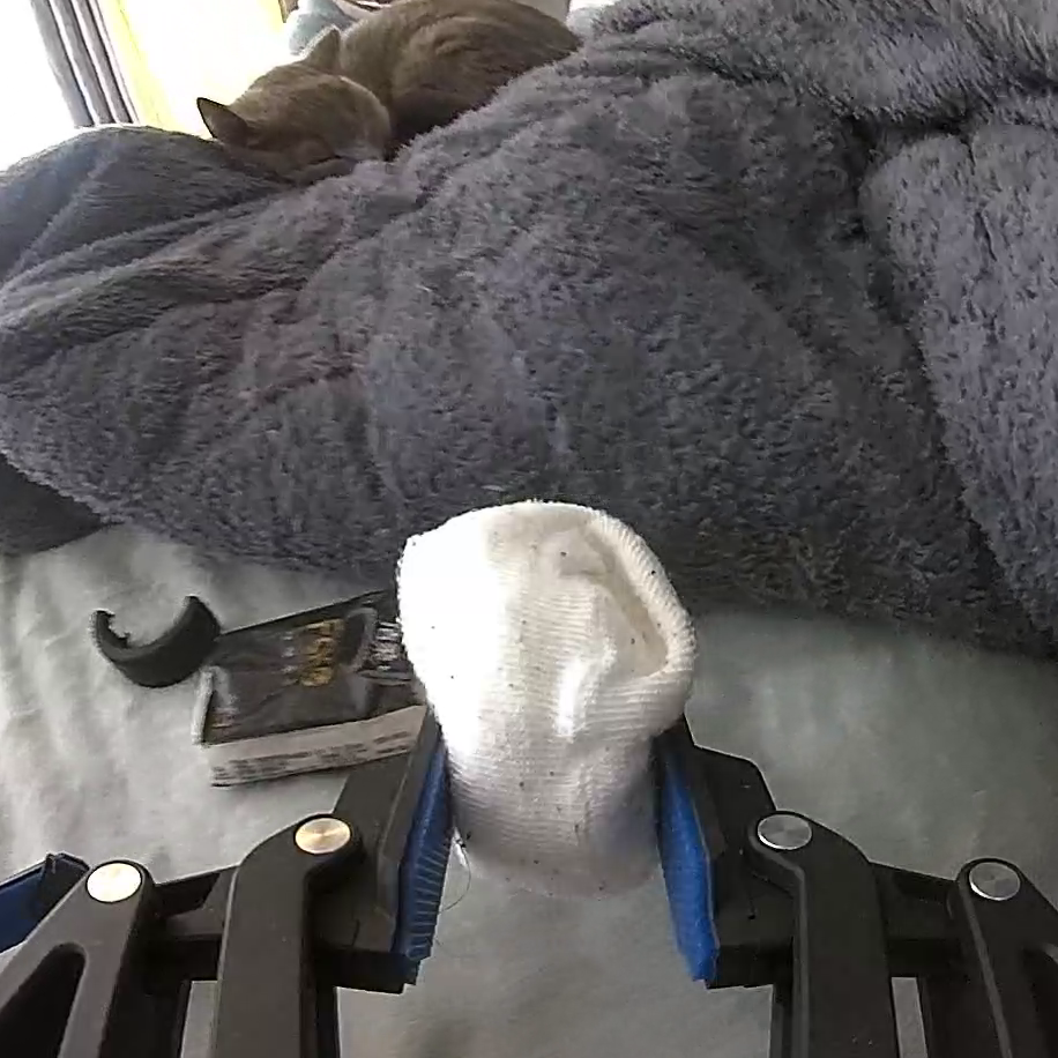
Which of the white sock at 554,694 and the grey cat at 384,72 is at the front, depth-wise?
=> The white sock.
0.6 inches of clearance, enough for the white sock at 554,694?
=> No.
